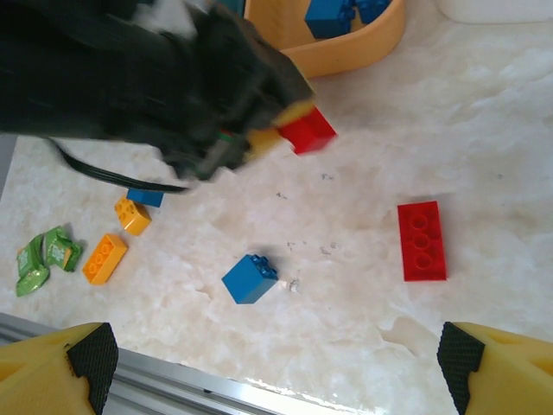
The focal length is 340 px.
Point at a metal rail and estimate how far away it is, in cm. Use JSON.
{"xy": [173, 380], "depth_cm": 38.4}
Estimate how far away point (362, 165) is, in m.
0.333
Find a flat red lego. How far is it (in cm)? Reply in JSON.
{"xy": [421, 240], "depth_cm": 27.4}
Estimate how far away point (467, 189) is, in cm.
28.5
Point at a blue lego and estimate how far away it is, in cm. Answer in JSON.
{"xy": [250, 278], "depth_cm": 32.7}
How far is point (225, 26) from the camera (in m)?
0.173
